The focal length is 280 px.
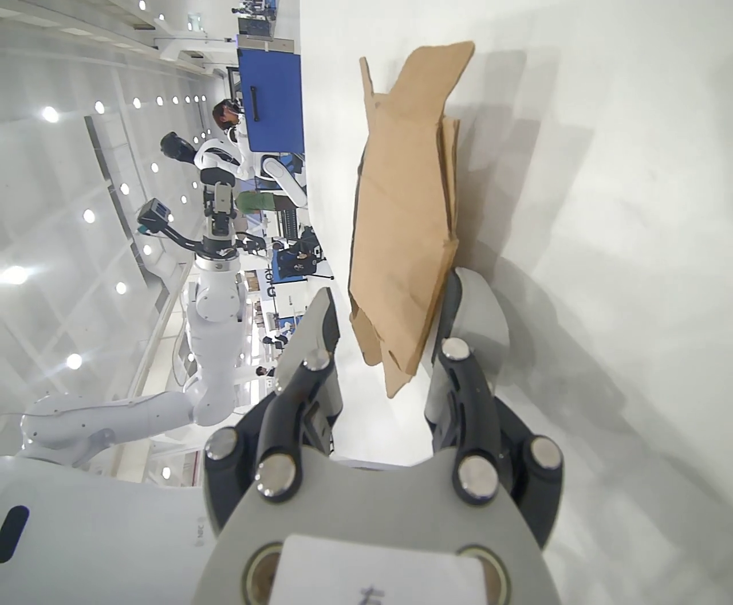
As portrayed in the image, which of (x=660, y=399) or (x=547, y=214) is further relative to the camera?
(x=547, y=214)

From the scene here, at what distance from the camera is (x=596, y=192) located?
77 millimetres

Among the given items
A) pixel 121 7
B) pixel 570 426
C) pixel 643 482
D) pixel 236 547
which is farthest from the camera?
pixel 121 7

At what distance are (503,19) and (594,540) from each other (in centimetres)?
18.8

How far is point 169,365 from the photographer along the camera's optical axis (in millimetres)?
5457

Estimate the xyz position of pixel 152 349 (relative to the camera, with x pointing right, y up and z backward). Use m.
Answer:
(-4.470, -1.276, -5.285)

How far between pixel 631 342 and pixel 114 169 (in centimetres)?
699.6

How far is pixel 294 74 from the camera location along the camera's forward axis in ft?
3.872

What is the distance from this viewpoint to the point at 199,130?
6429mm

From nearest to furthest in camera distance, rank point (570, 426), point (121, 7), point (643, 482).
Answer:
point (643, 482) → point (570, 426) → point (121, 7)

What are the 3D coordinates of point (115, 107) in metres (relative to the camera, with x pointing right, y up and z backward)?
(-4.759, 3.245, -4.611)

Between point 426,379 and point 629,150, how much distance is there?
15.9 centimetres

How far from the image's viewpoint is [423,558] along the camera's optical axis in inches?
1.75

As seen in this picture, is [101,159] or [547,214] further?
[101,159]

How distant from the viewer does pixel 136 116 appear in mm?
5057

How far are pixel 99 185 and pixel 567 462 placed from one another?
21.905 ft

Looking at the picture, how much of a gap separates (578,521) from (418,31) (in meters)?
0.239

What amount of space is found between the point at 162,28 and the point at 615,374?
794.8cm

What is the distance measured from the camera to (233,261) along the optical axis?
0.540 m

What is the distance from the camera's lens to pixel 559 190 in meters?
0.088

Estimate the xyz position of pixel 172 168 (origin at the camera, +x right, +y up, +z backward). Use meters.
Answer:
(-4.573, 2.653, -6.000)

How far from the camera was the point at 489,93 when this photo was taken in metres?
0.110

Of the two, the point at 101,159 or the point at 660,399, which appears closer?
the point at 660,399
